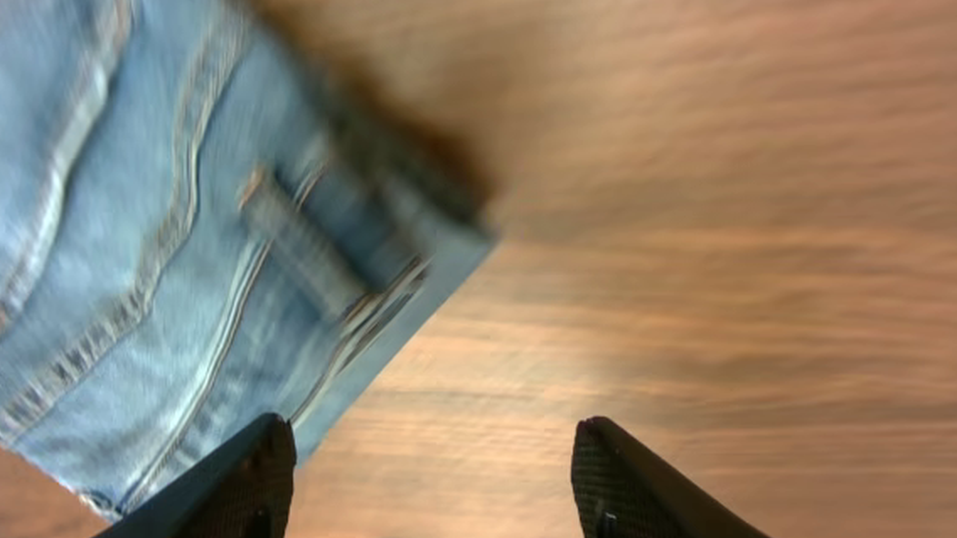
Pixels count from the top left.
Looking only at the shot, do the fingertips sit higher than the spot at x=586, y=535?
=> Yes
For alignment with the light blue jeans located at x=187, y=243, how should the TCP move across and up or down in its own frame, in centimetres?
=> Left 10.2 centimeters; down 2.3 centimeters
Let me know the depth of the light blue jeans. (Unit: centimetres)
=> 22.7 centimeters
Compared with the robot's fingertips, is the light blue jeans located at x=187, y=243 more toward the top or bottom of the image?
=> Top
